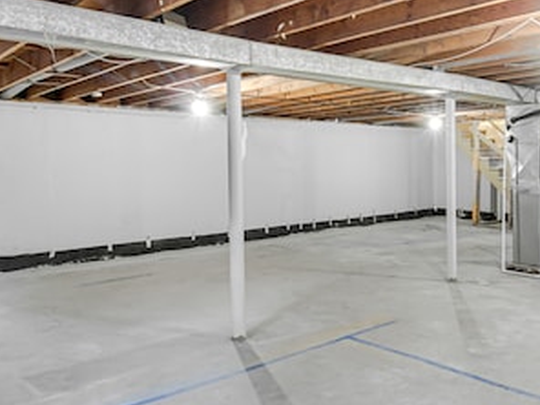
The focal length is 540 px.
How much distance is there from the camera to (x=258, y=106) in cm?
810

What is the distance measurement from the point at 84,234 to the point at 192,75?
3.26 metres

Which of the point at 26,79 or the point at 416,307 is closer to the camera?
the point at 416,307

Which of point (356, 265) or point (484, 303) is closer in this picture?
point (484, 303)

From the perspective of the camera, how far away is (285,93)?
6.65 metres

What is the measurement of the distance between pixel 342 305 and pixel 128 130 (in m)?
4.82

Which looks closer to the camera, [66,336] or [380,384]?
[380,384]

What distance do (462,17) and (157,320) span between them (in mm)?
3291

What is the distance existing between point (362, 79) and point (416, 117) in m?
5.69

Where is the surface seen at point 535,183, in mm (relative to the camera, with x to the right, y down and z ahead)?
(2846, -205, 5385)

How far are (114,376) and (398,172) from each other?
9045 millimetres

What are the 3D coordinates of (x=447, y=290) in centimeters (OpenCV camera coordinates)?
(170, 84, 492)

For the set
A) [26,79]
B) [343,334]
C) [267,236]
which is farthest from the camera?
[267,236]

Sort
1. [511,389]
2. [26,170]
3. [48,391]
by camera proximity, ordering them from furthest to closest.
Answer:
1. [26,170]
2. [48,391]
3. [511,389]

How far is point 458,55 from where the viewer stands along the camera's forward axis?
455 centimetres

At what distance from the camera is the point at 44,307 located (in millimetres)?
5209

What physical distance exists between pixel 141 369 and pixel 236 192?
128 centimetres

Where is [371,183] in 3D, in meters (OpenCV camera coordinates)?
(2.13, -0.39, 10.94)

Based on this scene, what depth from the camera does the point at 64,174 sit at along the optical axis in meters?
7.72

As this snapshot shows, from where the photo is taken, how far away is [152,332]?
165 inches

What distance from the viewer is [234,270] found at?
389cm

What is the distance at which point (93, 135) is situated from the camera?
313 inches

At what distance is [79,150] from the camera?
25.7ft
